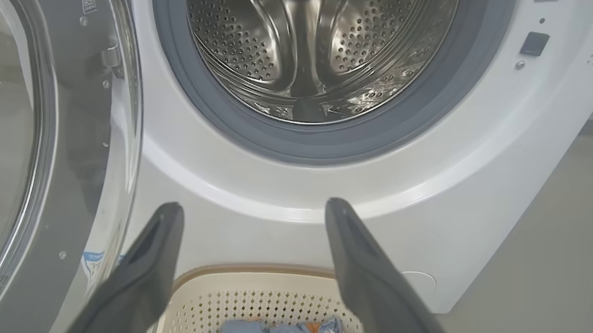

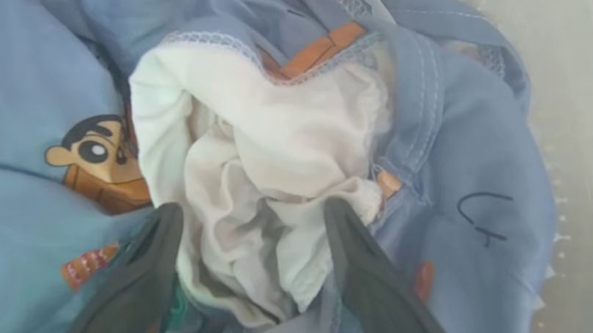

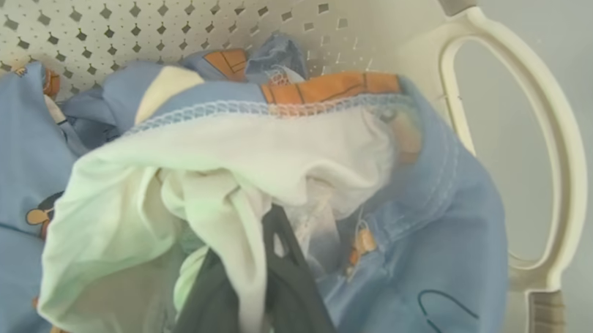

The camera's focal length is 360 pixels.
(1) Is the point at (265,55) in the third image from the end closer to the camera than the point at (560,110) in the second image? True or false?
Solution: False
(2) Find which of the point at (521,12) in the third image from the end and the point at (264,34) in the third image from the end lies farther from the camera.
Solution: The point at (264,34) in the third image from the end
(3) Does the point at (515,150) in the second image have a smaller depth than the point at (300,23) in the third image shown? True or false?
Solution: True
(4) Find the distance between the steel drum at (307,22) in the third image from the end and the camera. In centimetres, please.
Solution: 61.1 cm
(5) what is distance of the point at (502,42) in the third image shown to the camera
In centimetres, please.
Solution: 12.7 cm
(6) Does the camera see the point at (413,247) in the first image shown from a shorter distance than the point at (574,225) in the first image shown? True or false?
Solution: True
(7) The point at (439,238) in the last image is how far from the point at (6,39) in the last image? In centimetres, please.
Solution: 15.8 cm
